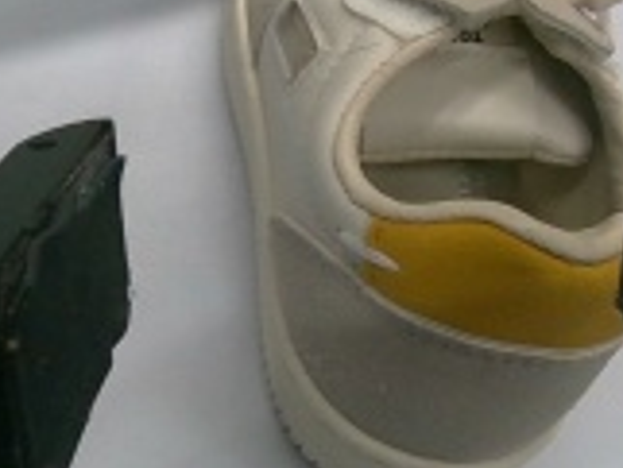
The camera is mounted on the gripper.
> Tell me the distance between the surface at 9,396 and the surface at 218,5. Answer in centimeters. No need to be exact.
16
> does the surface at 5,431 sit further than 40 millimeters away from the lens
yes
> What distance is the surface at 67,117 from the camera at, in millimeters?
187
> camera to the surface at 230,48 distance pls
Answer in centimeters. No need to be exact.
20
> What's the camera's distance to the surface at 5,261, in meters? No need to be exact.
0.07
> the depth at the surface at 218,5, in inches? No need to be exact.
9
